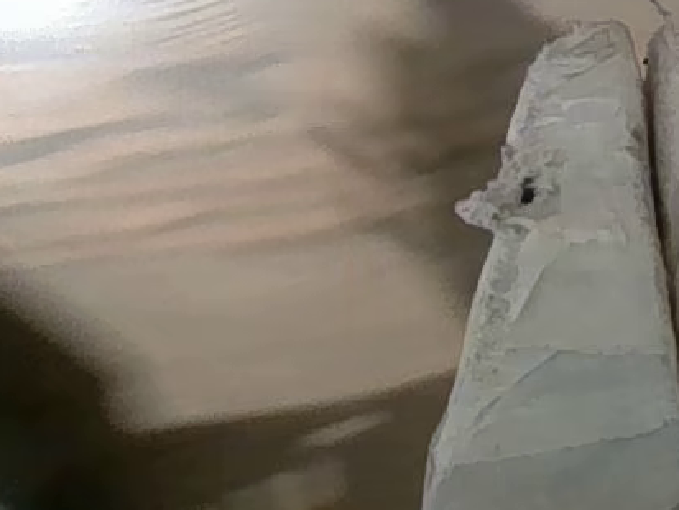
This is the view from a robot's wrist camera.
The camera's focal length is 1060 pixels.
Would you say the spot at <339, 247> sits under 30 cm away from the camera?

no

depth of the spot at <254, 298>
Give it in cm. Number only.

74

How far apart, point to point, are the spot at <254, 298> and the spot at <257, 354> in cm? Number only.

4

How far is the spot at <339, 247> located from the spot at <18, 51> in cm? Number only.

23

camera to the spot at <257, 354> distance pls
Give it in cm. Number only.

76

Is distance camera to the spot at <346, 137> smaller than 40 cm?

no

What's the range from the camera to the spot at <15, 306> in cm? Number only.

72

